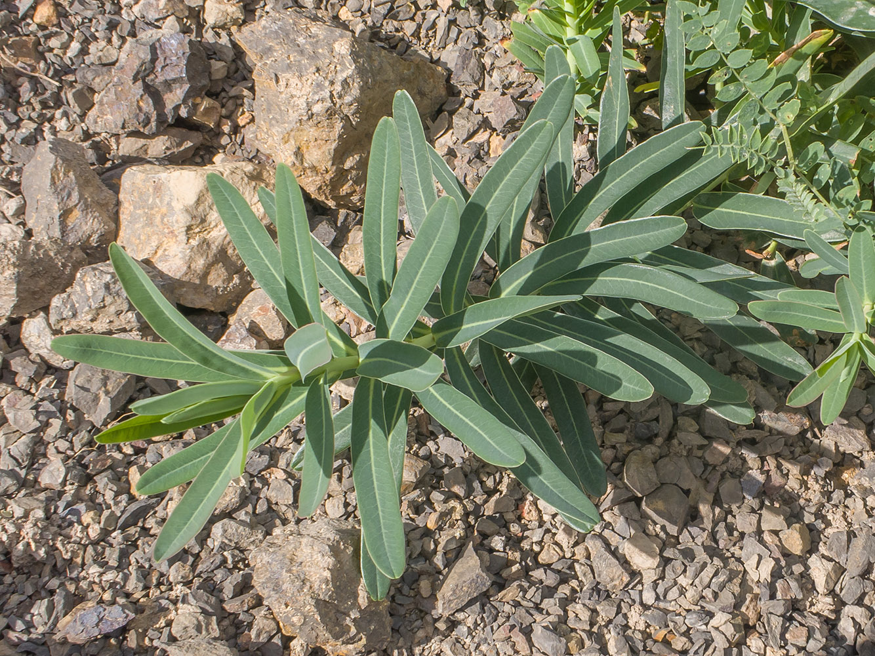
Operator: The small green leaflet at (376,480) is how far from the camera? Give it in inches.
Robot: around 11.1 in
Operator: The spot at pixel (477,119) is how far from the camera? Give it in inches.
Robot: around 17.8 in
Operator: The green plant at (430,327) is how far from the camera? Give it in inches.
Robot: around 12.6 in
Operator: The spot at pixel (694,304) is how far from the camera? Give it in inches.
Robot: around 11.8 in
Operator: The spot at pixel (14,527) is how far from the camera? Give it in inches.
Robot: around 14.1 in
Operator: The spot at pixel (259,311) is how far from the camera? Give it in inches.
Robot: around 16.0 in
